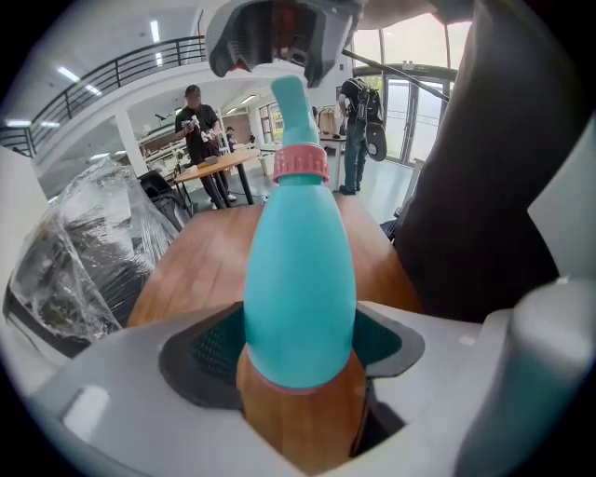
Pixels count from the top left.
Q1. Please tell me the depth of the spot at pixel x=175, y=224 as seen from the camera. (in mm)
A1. 920 mm

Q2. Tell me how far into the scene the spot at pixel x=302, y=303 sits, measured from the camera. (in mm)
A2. 57 mm

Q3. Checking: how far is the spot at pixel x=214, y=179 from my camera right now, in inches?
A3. 62.6 in

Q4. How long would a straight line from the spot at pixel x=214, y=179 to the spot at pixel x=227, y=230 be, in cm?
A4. 165.7 cm

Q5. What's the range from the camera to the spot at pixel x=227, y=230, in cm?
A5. 36.6 cm

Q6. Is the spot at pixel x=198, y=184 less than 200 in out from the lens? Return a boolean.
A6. true

